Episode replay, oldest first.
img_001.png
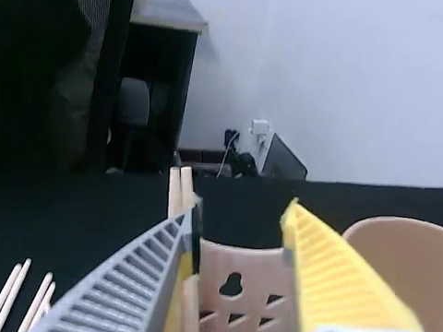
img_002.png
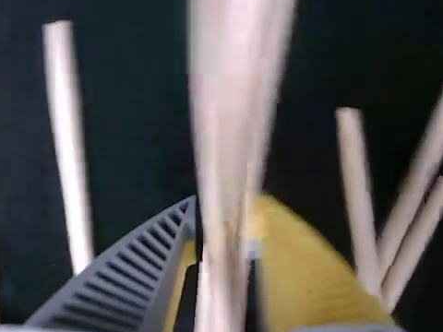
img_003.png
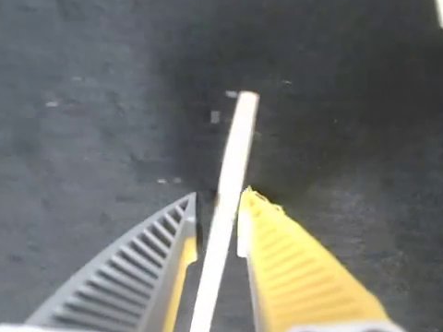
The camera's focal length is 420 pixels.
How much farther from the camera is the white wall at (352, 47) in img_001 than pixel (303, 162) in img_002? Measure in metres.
1.045m
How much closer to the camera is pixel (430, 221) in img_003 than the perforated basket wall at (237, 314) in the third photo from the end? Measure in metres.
0.079m
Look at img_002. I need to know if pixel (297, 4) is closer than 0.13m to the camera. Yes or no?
yes
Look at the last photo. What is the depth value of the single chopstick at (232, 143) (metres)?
0.125m
